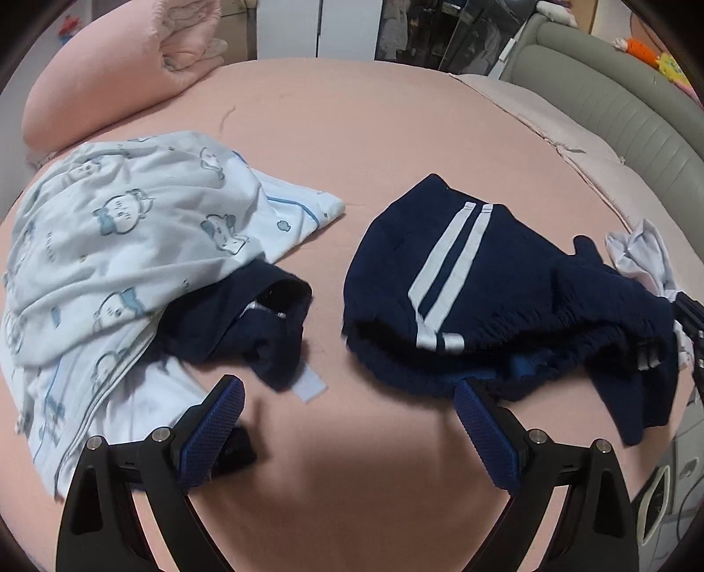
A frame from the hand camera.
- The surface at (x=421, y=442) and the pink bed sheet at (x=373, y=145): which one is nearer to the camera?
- The surface at (x=421, y=442)
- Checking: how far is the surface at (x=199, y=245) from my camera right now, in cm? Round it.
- Roughly 13 cm
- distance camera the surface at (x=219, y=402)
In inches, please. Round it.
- Roughly 3 in
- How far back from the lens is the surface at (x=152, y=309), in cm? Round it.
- Roughly 11 cm
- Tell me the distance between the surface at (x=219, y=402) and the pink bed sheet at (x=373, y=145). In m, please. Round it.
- Roughly 0.34 m
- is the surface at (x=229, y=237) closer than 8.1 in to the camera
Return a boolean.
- True
